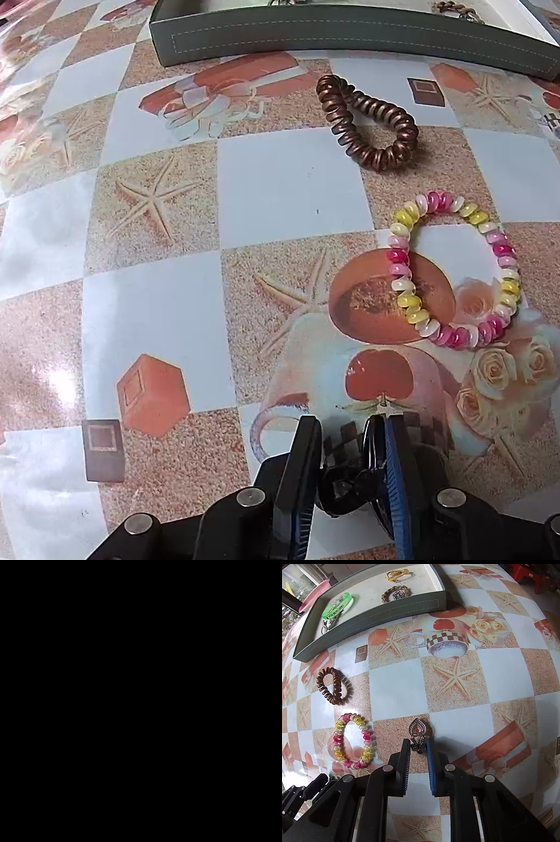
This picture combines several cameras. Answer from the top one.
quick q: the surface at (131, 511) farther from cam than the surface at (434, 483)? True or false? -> True.
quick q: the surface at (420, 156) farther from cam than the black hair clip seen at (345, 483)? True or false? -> True.
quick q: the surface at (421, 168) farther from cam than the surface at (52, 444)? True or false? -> True.
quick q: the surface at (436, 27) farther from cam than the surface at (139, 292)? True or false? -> True.
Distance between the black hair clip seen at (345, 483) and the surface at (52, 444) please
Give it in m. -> Around 0.126 m.
